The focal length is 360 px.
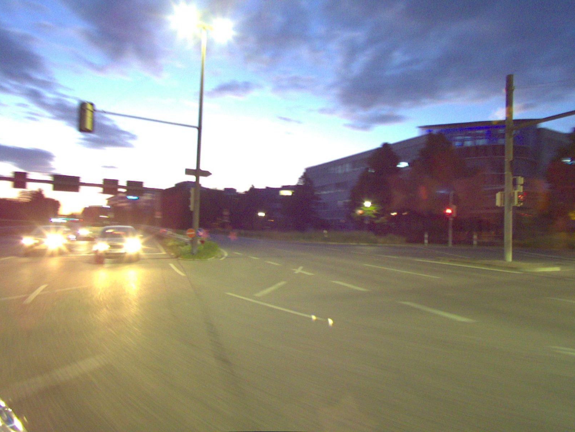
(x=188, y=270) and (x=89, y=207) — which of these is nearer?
(x=188, y=270)

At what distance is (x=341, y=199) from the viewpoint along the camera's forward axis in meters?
73.7

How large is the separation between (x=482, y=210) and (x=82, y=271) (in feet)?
141

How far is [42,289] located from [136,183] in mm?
48561

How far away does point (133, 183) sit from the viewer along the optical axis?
53.1 metres

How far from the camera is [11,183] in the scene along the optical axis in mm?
45731

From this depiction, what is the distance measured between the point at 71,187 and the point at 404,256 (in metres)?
47.4

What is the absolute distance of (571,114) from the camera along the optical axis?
13990mm

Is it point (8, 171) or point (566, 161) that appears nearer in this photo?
point (566, 161)

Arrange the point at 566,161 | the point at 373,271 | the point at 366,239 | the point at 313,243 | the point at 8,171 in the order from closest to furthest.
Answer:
the point at 373,271, the point at 366,239, the point at 313,243, the point at 566,161, the point at 8,171

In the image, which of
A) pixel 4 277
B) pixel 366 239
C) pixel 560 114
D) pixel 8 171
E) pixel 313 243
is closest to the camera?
pixel 4 277

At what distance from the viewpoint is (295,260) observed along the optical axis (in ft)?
55.3

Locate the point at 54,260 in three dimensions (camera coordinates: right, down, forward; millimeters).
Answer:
(-10451, 1952, 15540)

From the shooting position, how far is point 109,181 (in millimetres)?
51697

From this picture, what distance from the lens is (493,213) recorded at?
4187cm

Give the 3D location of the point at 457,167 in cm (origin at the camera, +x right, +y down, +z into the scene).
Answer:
(1871, -517, 4064)

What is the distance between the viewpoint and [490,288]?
9624mm

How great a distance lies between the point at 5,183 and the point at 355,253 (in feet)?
159

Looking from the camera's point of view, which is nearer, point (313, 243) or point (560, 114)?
point (560, 114)

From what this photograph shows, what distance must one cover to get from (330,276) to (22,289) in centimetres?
830

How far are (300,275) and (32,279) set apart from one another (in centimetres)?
787

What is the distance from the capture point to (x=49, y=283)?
365 inches

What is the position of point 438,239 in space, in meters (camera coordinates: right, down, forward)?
(17.00, 2.60, 41.33)
